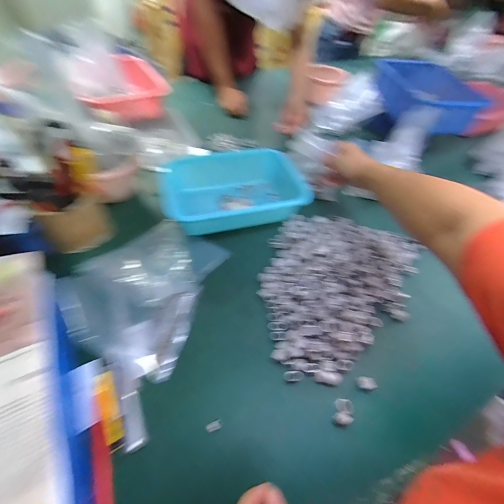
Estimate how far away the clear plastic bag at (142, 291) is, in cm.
41.3
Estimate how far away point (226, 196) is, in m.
0.506
